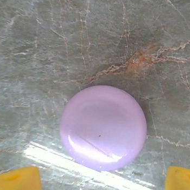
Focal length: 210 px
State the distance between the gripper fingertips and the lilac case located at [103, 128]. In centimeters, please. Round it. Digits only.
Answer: 3
